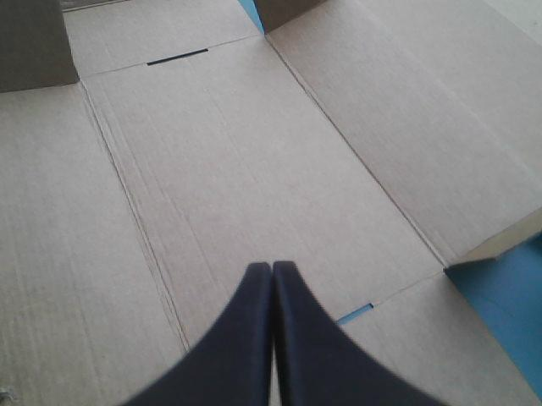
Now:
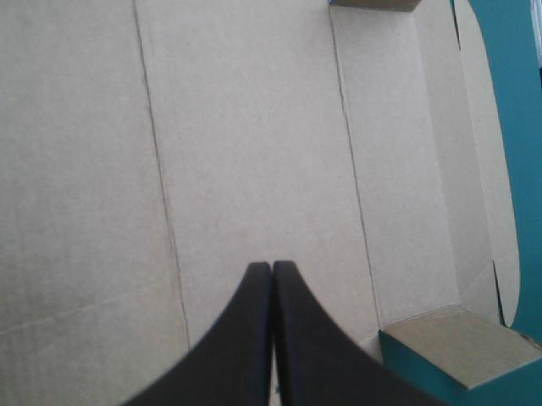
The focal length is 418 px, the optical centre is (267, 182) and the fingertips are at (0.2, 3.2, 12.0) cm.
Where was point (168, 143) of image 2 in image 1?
[131, 177]
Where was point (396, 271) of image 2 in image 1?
[438, 200]
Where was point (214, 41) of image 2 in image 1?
[158, 104]
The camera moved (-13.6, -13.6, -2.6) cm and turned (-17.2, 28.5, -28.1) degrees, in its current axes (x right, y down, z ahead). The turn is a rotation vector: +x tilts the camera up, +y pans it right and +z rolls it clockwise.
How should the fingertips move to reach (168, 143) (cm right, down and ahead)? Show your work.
Match in image 1: (131, 177)
Lens distortion: small
With the camera's turn undone = (131, 177) rotated by (17.2, -28.5, 28.1) degrees = (-124, -143)
Parallax in x = -124 − 168 = -292 px
Pixels from centre = -124 − 267 = -391 px
Depth = (focal length × move right − pixels from centre × move ahead) ÷ parallax = (418 × (-13.6) − (-391) × (-2.6)) ÷ (-292) = (-5684.8 − 1016.6) ÷ (-292) = -6701.4 ÷ (-292) = 22.9 cm
Right of the camera = (x − centre x) × depth ÷ focal length = (168 − 267) × 22.9 ÷ 418 = -5.4 cm
Down from the camera = (y − centre y) × depth ÷ focal length = (143 − 182) × 22.9 ÷ 418 = -2.1 cm
Offset = (right, down, depth) − fingertips = (-5.4, -2.1, 22.9) − (0.2, 3.2, 12.0) = (-5.6, -5.3, 10.9) cm
Would the fingertips close on that exact spot? no
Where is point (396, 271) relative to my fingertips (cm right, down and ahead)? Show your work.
Match in image 1: (438, 200)
Lens distortion: small
With the camera's turn undone = (438, 200) rotated by (17.2, -28.5, 28.1) degrees = (232, 103)
Parallax in y = 103 − 271 = -168 px
Pixels from centre = 103 − 182 = -79 px
Depth = (focal length × move down − pixels from centre × move ahead) ÷ parallax = (418 × (-13.6) − (-79) × (-2.6)) ÷ (-168) = (-5684.8 − 205.4) ÷ (-168) = -5890.2 ÷ (-168) = 35.1 cm
Right of the camera = (x − centre x) × depth ÷ focal length = (396 − 267) × 35.1 ÷ 418 = 10.8 cm
Down from the camera = (y − centre y) × depth ÷ focal length = (271 − 182) × 35.1 ÷ 418 = 7.5 cm
Offset = (right, down, depth) − fingertips = (10.8, 7.5, 35.1) − (0.2, 3.2, 12.0) = (10.6, 4.3, 23.1) cm
Would the fingertips close on that exact spot? no
